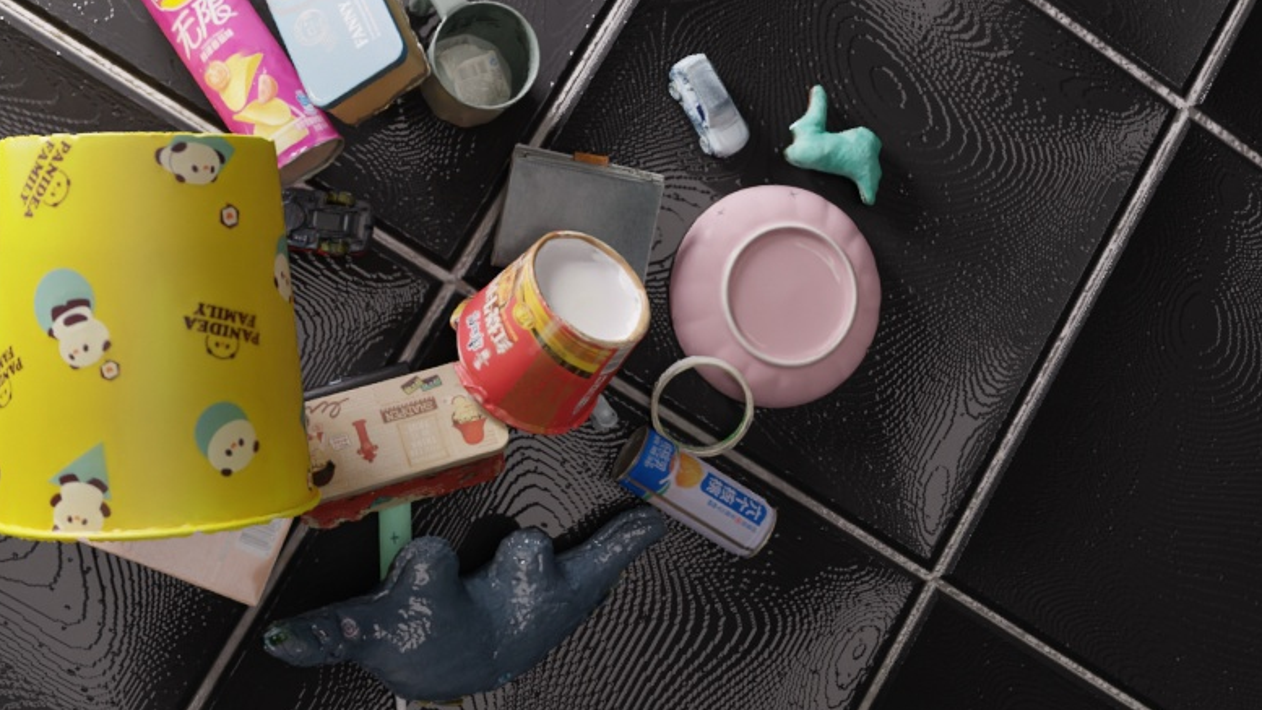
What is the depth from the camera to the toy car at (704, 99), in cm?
126.3
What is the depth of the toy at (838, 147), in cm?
128.9
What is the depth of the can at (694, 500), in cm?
123.9
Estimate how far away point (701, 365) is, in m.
1.241
